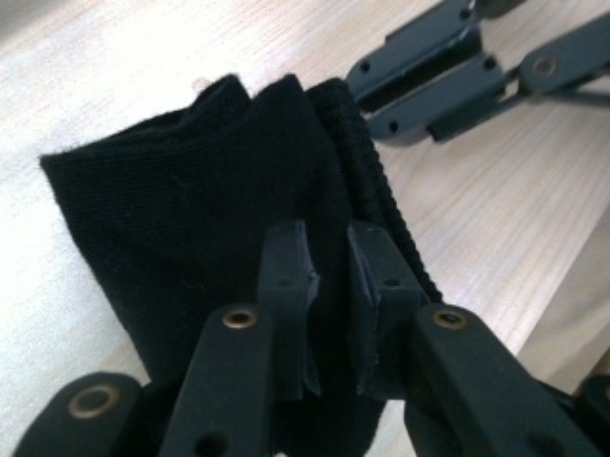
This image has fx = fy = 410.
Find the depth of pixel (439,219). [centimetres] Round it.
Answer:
16 centimetres
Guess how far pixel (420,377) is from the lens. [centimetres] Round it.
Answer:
7 centimetres
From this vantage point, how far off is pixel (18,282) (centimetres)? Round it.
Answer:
10 centimetres
